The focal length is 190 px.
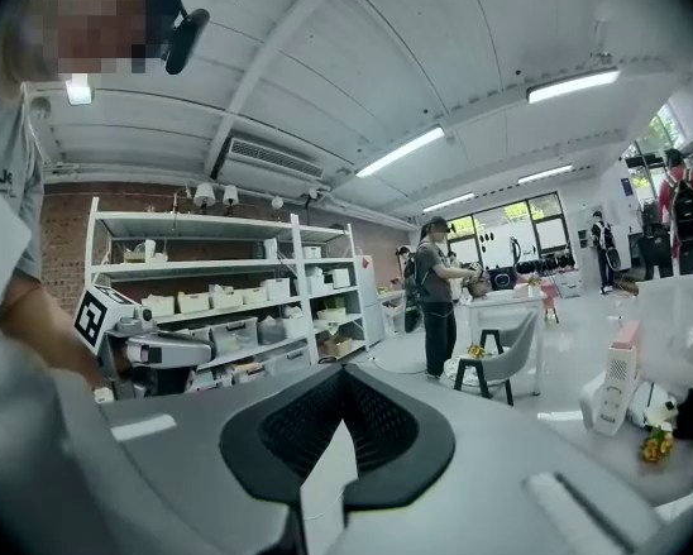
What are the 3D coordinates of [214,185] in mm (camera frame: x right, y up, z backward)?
(-1642, 1133, -1941)

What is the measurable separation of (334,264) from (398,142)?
6.480 feet

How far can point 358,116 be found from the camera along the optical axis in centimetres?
174.9

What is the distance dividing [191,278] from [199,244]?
419mm

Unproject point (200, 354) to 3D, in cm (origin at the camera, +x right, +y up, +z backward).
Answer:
(-16.7, -9.0, -18.1)

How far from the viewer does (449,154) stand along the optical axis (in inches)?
101.01

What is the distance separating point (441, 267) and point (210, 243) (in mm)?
2506

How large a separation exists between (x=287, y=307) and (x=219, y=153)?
2.015m

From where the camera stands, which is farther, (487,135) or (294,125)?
(487,135)

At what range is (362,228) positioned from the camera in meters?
4.230

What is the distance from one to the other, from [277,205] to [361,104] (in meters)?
1.466

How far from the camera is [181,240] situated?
1.750 m

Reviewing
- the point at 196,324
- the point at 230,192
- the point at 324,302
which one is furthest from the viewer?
the point at 324,302

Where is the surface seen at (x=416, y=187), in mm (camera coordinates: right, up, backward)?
(1520, 1932, -3745)

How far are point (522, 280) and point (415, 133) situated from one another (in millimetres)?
2525

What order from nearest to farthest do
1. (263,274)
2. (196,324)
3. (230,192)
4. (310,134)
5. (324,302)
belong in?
(196,324), (230,192), (310,134), (263,274), (324,302)

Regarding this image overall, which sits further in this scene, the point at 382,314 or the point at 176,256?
the point at 382,314

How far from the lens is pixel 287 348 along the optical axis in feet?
6.567

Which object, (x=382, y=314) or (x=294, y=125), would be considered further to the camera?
(x=382, y=314)

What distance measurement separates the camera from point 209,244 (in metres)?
1.984

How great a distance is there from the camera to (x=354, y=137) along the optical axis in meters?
2.083

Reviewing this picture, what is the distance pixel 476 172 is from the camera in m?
2.998

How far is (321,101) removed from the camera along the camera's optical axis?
4.845 ft
